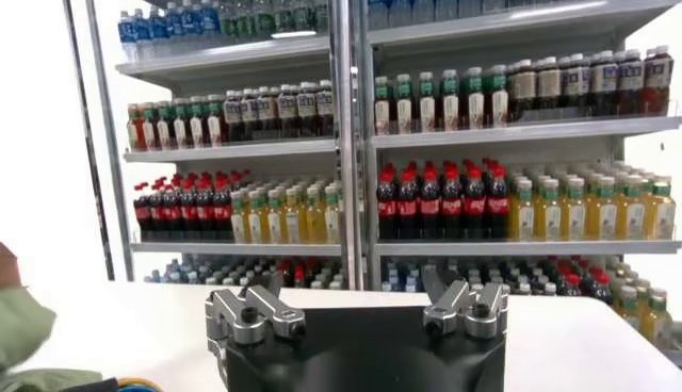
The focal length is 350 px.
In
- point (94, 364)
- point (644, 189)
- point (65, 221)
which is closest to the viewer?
point (94, 364)

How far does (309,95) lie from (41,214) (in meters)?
2.326

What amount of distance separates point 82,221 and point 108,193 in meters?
0.317

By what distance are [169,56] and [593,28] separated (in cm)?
150.5

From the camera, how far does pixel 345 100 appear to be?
1055 mm

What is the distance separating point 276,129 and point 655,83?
117.7 cm

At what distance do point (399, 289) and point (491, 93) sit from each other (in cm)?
72.3

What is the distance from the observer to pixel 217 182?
1330 millimetres

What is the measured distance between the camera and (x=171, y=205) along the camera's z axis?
1375 mm

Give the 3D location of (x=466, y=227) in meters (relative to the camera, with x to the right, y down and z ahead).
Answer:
(0.400, 0.089, 1.164)

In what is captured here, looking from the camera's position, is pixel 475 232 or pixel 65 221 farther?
pixel 65 221

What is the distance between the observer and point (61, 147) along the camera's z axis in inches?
89.92

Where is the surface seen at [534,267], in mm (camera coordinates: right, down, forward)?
(690, 246, 1279)

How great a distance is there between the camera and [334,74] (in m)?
1.046

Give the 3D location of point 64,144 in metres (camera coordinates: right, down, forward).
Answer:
(-1.820, -0.363, 2.274)

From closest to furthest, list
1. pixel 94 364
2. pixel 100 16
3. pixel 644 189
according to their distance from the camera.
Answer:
pixel 94 364
pixel 644 189
pixel 100 16

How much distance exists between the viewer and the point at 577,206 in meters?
1.058

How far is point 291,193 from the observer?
1.268 metres

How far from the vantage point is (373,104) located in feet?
3.839

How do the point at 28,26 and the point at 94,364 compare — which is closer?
the point at 94,364

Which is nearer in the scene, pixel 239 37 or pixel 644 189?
pixel 644 189

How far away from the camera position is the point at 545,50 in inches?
51.54

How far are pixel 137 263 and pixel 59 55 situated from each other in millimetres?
1383
